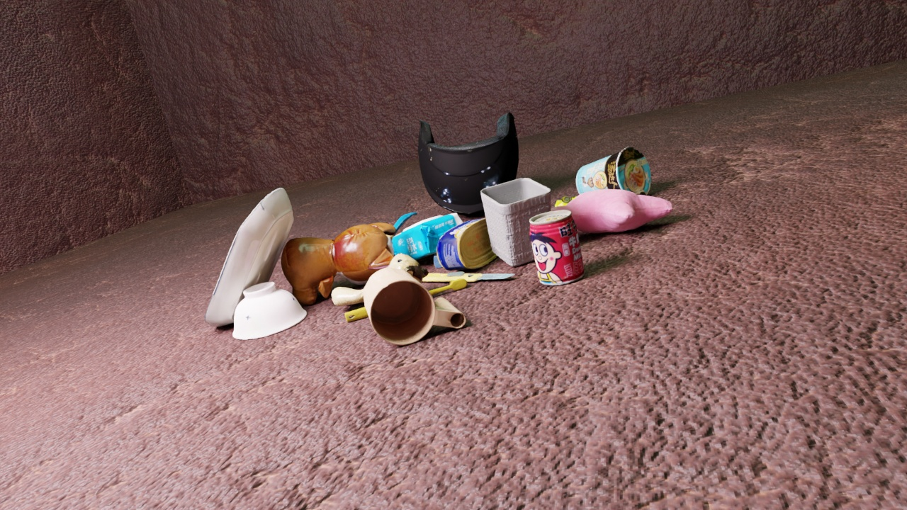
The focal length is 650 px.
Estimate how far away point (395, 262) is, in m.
0.970
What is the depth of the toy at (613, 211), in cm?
111.0
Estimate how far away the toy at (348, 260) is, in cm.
110.8
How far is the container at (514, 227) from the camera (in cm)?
105.3
